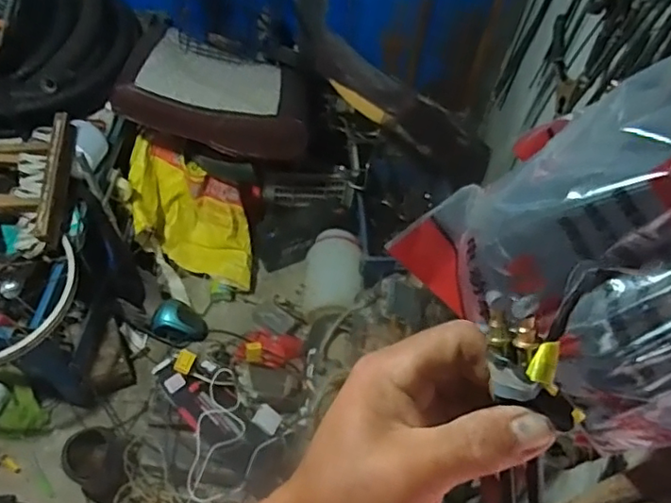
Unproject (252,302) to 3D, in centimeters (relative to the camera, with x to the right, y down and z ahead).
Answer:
(-26.3, 16.3, 177.7)

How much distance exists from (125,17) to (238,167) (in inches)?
23.97

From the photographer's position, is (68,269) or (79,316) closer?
(68,269)

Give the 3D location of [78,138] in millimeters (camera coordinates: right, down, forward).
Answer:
(-639, -275, 1431)

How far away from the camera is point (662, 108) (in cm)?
34.0

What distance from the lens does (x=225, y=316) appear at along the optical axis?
1747 mm

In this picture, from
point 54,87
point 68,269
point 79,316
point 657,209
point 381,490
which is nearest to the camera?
point 381,490

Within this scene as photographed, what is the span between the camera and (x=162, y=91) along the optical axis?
1.498 m

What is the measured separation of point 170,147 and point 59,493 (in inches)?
40.47

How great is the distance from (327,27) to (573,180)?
1769mm

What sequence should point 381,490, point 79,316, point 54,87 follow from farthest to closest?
point 79,316 > point 54,87 > point 381,490

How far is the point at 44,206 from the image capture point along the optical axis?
1.297 m

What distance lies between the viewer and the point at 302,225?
1.826 m

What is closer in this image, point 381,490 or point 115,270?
point 381,490

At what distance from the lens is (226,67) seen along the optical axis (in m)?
1.742

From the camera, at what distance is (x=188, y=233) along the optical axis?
1809mm

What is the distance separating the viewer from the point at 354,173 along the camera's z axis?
1.796 meters

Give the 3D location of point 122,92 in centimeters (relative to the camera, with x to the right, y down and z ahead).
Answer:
(-52.6, -38.2, 143.7)

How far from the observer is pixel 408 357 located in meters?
0.251

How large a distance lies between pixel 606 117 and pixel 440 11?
162.2 centimetres

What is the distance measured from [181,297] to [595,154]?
1568mm

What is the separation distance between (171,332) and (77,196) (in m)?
0.461

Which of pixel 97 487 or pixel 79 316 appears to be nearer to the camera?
pixel 97 487
